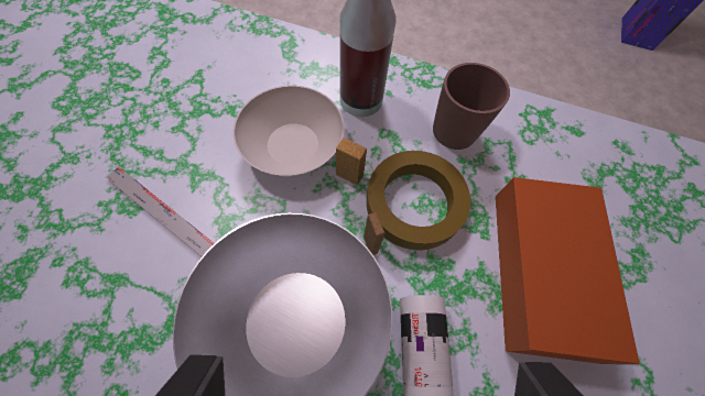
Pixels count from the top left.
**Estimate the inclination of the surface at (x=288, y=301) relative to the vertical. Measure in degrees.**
about 90 deg

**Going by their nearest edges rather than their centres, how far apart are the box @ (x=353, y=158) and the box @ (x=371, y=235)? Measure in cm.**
about 6 cm

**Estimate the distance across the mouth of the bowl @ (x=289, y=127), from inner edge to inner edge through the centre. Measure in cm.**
about 12 cm

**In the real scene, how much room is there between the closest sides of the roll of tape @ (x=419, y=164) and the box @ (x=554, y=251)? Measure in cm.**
about 4 cm

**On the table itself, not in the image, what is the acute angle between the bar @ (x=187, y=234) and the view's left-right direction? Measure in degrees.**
about 36 deg

